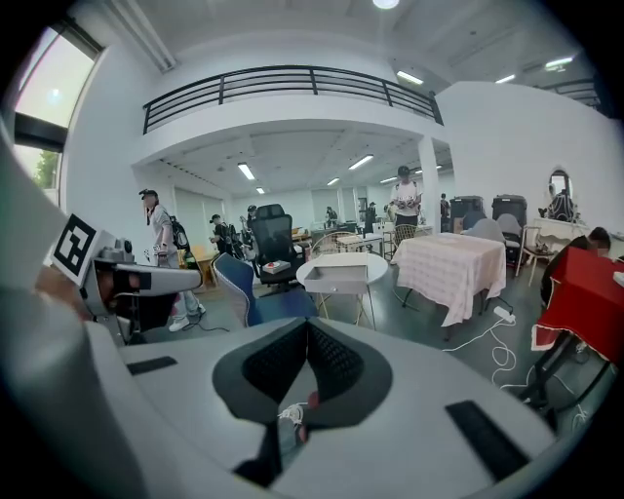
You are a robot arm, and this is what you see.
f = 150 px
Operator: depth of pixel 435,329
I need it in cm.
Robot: The depth is 86.4cm.
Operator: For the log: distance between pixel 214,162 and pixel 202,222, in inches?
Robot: Estimated: 82.6in.
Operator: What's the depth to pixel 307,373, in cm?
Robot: 77.3cm, roughly.
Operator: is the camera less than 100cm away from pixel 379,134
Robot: No.
